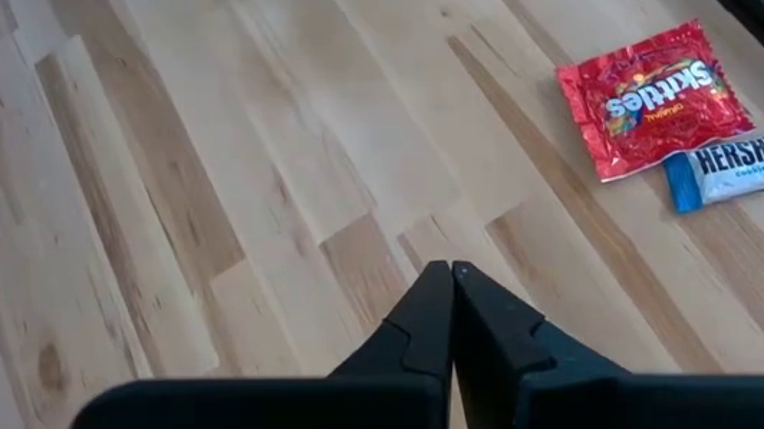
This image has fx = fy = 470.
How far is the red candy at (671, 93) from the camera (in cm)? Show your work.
True size ≈ 8.2 cm
Opposite edges: (580, 127), (724, 74)
Apparent size = √((724 - 580)² + (127 - 74)²) = 153 px
Distance from the camera = focal length · true size / apparent size = 470 · 8.2 / 153 = 25.2 cm
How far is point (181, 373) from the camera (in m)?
0.284
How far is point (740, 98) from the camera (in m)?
0.254
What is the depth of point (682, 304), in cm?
24.0
